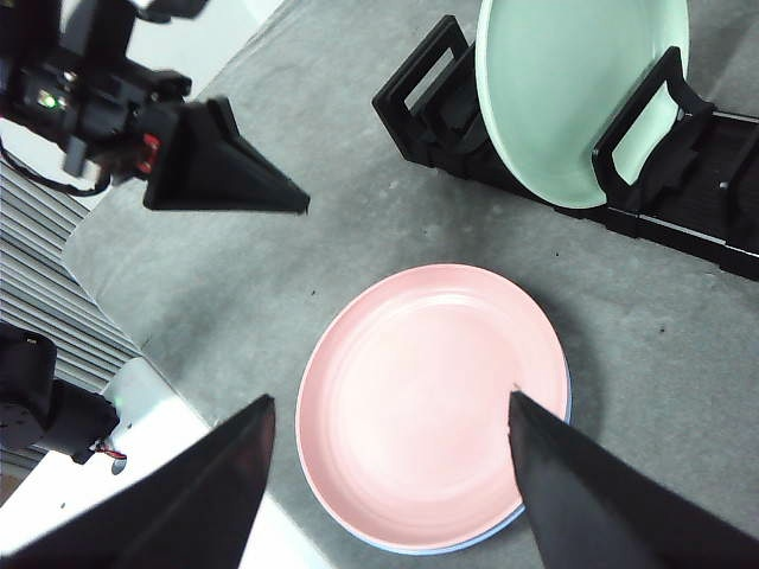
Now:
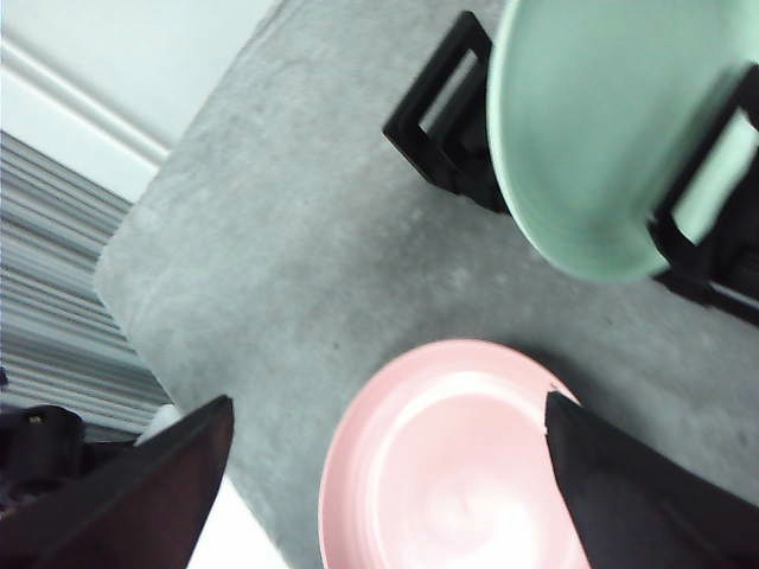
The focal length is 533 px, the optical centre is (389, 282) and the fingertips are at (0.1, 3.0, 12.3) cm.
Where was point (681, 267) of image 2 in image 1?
[617, 201]
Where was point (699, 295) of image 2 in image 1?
[630, 231]
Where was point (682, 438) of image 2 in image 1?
[615, 333]
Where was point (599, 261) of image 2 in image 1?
[557, 194]
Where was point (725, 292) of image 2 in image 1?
[651, 220]
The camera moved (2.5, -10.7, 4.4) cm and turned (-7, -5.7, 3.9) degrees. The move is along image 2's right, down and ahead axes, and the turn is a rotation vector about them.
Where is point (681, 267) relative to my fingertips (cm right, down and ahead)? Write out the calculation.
Match in image 1: (617, 201)
Lens distortion: small
Corrected for the turn = (617, 201) rotated by (7, 5.7, -3.9) degrees = (682, 108)
Shift in y = 108 − 267 = -159 px
Pixels from centre = 108 − 282 = -174 px
Depth = (focal length × move down − pixels from centre × move ahead) / shift = (533 × (-10.7) − (-174) × 4.4) / (-159) = (-5703.1 − (-765.6)) / (-159) = -4937.5 / (-159) = 31.1 cm
Right of the camera ≈ 16.9 cm
Down from the camera ≈ -0.9 cm
Offset = (right, down, depth) − fingertips = (16.9, -0.9, 31.1) − (0.1, 3.0, 12.3) = (16.8, -3.9, 18.8) cm
Between the fingers? no
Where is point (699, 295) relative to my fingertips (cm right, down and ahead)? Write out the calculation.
Match in image 1: (630, 231)
Lens distortion: small
Corrected for the turn = (630, 231) rotated by (7, 5.7, -3.9) degrees = (697, 140)
Shift in y = 140 − 295 = -155 px
Pixels from centre = 140 − 282 = -142 px
Depth = (focal length × move down − pixels from centre × move ahead) / shift = (533 × (-10.7) − (-142) × 4.4) / (-155) = (-5703.1 − (-624.8)) / (-155) = -5078.3 / (-155) = 32.8 cm
Right of the camera ≈ 18.9 cm
Down from the camera ≈ 0.8 cm
Offset = (right, down, depth) − fingertips = (18.9, 0.8, 32.8) − (0.1, 3.0, 12.3) = (18.8, -2.2, 20.5) cm
Between the fingers? no
